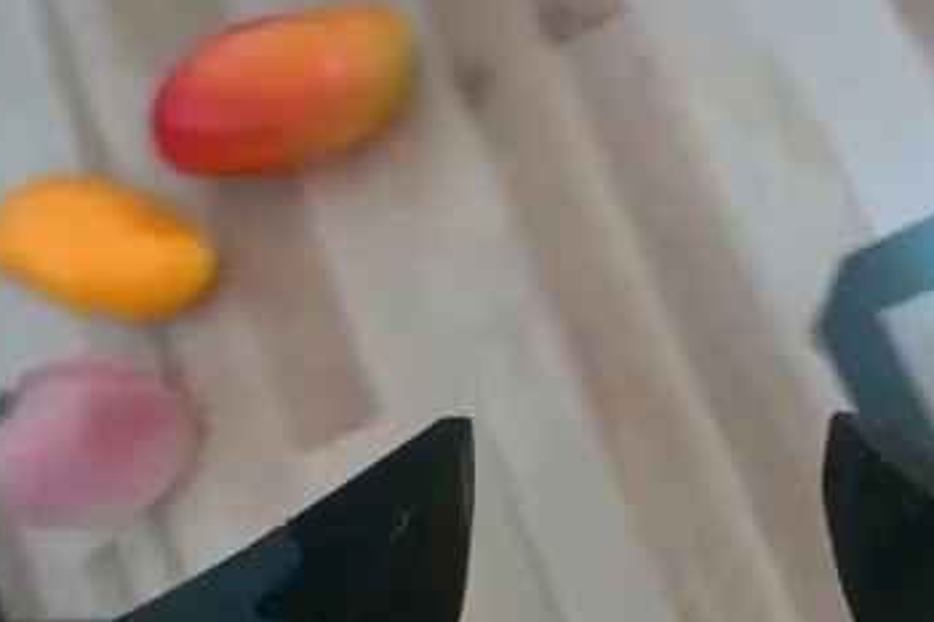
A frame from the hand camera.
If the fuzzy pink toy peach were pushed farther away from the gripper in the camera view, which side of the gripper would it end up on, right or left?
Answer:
left
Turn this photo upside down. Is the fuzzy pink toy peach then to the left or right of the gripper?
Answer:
right
